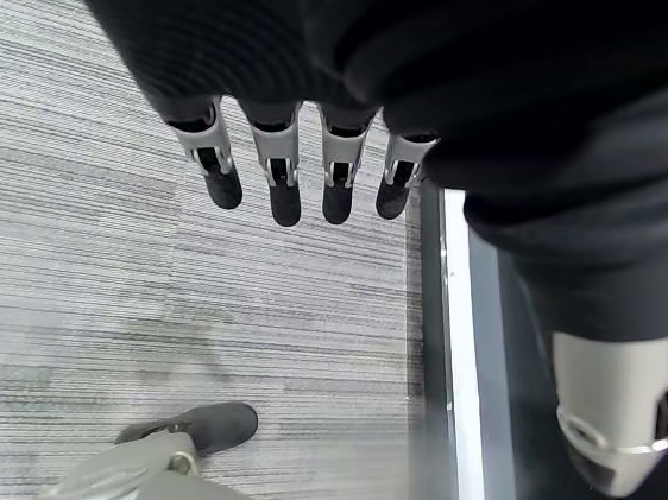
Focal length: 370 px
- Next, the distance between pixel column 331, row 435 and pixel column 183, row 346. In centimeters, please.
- ~25.7 cm
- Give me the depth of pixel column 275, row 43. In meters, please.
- ~0.070 m
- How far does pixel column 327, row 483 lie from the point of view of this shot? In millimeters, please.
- ~529 mm
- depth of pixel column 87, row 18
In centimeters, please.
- ~60.1 cm
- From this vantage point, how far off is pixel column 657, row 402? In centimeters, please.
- ~6.4 cm
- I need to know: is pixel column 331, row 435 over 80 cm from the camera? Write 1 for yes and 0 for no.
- 0
